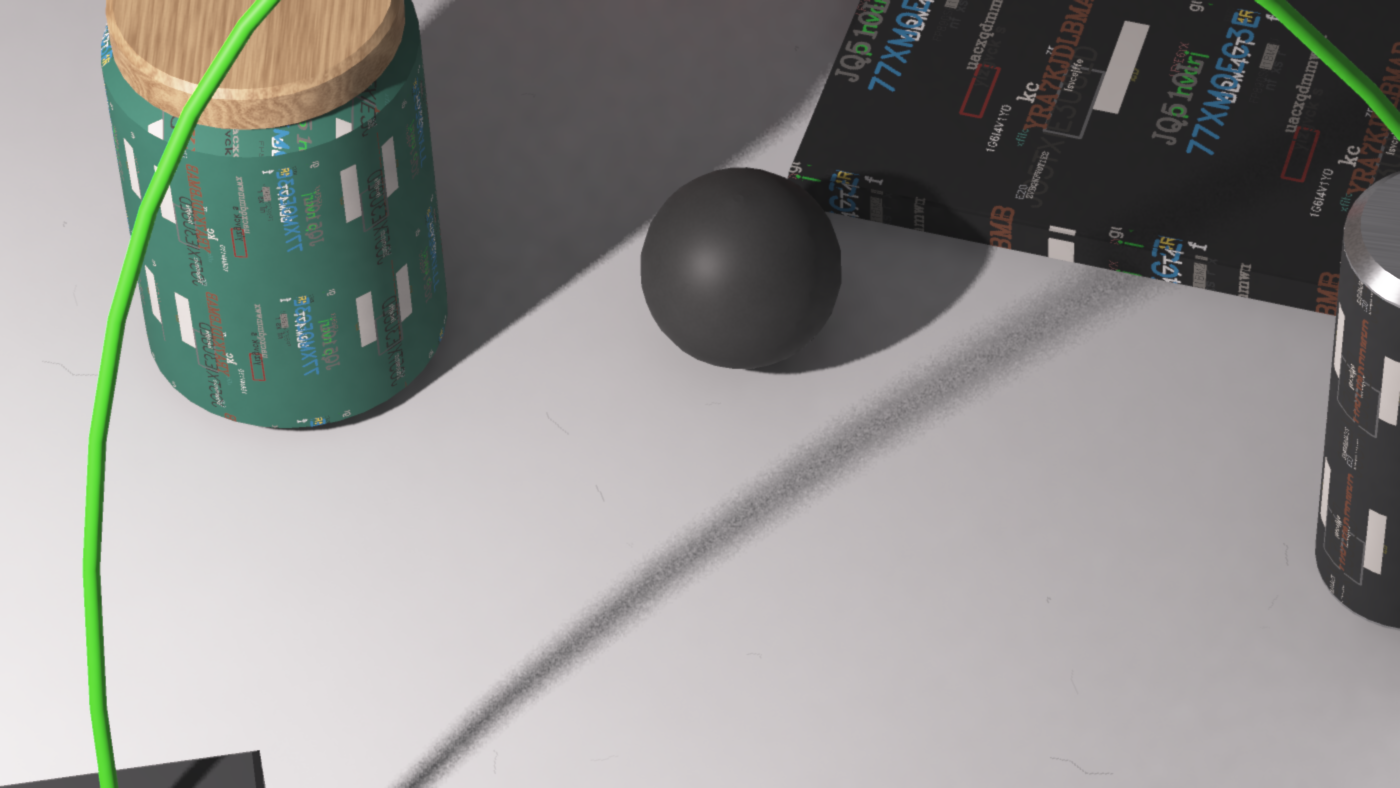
camera depth of the ball at (x=741, y=268) ... 1.41 m
depth reading for the point at (x=758, y=286) ... 1.41 m
the point at (x=524, y=727) depth estimate ... 1.37 m
depth to the point at (x=359, y=252) ... 1.39 m
